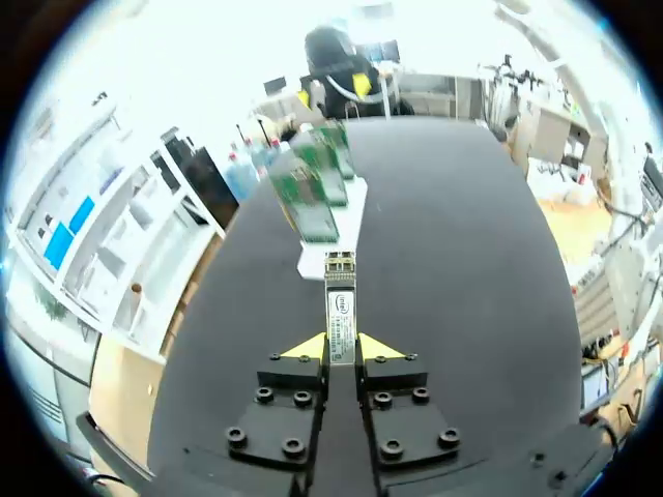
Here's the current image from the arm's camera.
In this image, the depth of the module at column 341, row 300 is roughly 101 mm.
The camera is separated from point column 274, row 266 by 355 mm.
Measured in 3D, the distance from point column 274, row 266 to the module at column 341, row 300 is 279 mm.
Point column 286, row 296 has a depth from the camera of 314 mm.
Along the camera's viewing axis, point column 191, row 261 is 1343 mm out.
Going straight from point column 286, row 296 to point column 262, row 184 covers 359 mm.
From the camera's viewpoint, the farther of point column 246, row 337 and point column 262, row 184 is point column 262, row 184.
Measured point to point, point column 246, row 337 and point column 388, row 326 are 203 mm apart.
